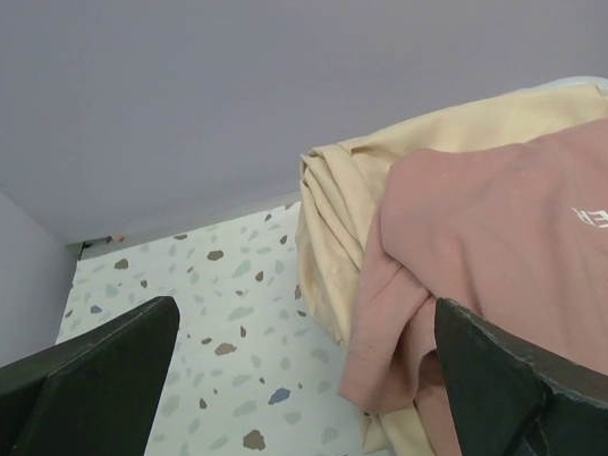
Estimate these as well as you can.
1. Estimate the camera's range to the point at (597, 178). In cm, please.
25.0
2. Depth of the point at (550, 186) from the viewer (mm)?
247
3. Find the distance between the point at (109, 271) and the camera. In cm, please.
51.0
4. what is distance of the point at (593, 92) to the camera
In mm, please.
320
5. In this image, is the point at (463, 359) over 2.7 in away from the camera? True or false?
True.
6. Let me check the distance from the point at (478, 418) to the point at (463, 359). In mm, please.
16
